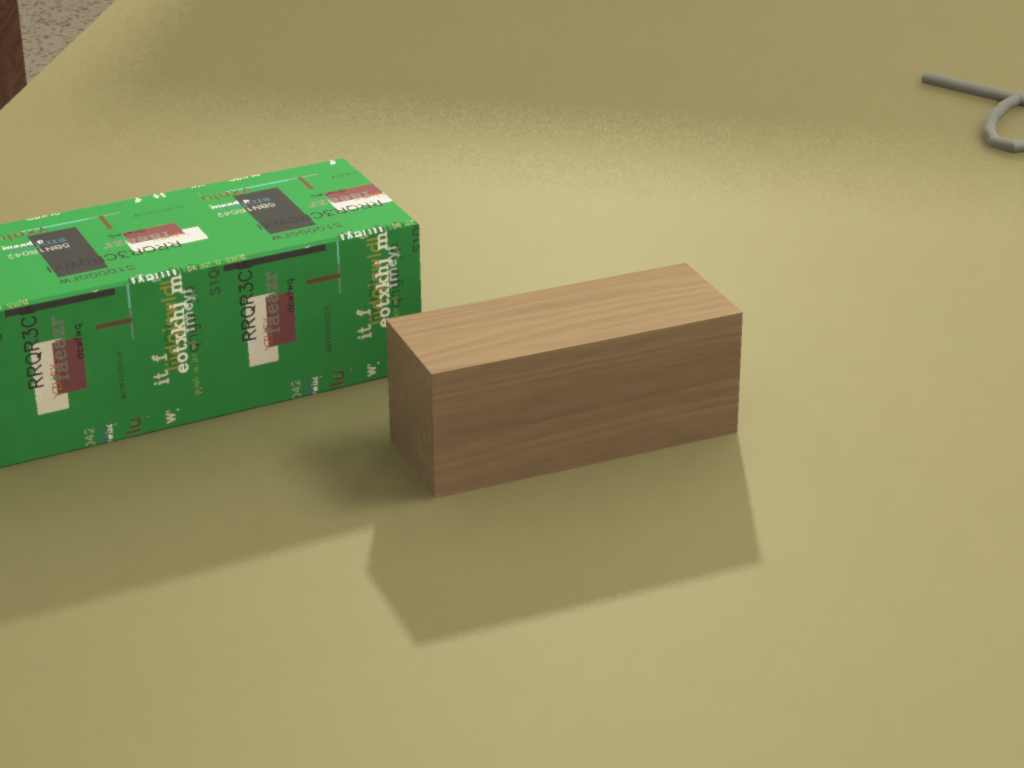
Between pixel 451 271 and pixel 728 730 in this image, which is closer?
pixel 728 730

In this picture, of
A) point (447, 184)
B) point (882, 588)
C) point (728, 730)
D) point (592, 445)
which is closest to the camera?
point (728, 730)

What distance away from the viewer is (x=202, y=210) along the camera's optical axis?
1.896 ft

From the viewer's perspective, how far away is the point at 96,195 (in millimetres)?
691

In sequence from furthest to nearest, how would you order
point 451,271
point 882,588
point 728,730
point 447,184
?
point 447,184, point 451,271, point 882,588, point 728,730

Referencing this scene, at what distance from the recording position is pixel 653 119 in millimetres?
742

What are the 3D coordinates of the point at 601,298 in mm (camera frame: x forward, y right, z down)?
(553, 21, -20)

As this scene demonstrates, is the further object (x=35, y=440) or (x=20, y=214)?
(x=20, y=214)

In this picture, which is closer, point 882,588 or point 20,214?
point 882,588

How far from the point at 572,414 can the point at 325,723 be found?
113 millimetres

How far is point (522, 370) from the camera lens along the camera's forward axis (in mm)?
529

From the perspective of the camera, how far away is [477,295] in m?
0.629

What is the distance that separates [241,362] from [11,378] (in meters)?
0.057

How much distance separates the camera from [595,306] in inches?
21.62

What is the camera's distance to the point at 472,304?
55.1 cm

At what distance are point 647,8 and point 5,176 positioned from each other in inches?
10.01

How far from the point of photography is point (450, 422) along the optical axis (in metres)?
0.527

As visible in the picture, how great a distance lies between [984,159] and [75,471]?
0.312m

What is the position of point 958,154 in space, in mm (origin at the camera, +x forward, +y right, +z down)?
(715, 138, -71)

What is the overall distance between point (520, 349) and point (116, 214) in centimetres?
11.6

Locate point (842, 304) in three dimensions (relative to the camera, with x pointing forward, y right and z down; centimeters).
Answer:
(62.3, 8.9, -2.1)

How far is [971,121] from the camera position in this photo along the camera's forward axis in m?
0.739

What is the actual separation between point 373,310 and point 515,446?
0.062 m
